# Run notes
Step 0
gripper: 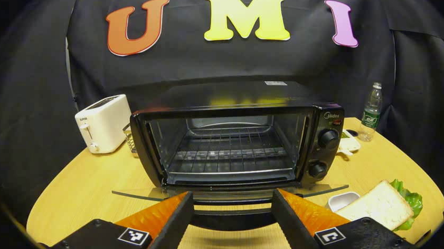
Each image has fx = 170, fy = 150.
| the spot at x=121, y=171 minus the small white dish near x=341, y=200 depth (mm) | 155 |
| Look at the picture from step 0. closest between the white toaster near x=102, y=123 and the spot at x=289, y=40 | white toaster near x=102, y=123 |
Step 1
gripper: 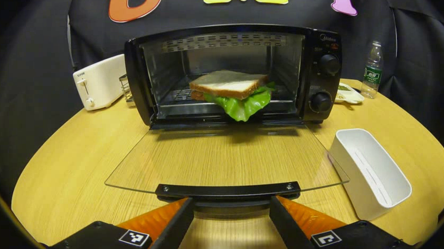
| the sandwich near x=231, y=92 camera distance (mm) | 241 |
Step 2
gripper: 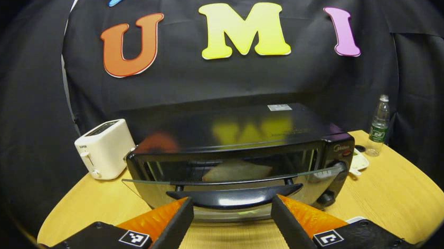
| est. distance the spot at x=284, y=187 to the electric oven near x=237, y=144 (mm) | 80 |
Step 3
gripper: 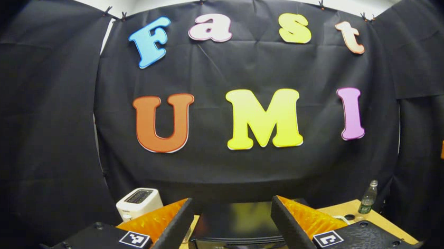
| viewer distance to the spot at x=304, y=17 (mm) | 668 |
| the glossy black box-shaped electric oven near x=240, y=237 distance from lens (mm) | 284 |
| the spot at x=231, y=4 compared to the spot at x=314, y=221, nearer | spot at x=314, y=221 |
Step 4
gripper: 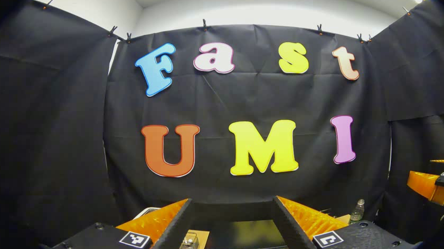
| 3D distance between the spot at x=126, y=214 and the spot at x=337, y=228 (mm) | 1070 |
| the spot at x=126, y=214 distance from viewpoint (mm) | 739 |
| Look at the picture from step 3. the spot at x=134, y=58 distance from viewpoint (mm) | 731 |
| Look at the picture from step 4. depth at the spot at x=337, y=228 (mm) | 67 |
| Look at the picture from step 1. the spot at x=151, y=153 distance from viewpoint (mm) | 250 |
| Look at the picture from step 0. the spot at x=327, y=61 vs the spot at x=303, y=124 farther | spot at x=327, y=61 |
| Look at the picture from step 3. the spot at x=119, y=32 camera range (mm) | 725 |
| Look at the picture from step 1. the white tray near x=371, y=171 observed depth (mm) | 158 |
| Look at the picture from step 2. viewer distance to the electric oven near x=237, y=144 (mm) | 195 |
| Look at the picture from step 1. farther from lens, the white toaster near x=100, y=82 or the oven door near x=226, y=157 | white toaster |
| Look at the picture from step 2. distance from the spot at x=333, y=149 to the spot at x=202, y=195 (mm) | 165 |
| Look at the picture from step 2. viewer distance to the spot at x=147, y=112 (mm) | 596 |
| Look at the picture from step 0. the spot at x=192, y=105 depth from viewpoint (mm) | 230 |
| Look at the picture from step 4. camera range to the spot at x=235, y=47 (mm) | 829 |
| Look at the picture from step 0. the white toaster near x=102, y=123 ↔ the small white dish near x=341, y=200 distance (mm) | 598 |
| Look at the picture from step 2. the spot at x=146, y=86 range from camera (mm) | 571 |
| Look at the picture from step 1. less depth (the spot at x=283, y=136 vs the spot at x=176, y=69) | spot at x=283, y=136 |
